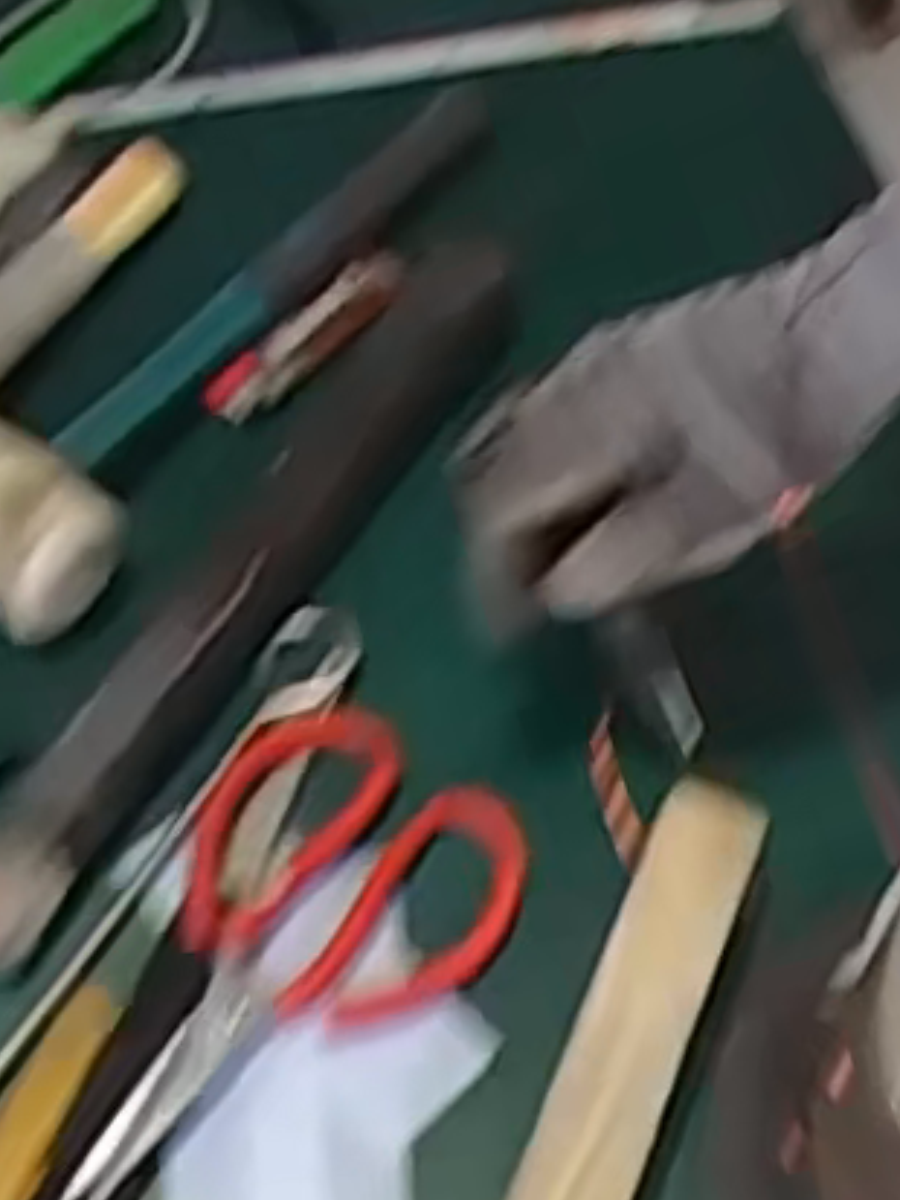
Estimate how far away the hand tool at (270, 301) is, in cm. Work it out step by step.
Opposite edges: (74, 465), (486, 99)
True size across the line of sight ~ 20.6 cm
Size in pixels = sqrt((486 - 74)**2 + (465 - 99)**2) = 551 px
Focal length ~ 1720 px
Distance = focal length * true size / size in pixels = 1720 * 20.6 / 551 = 64.3 cm
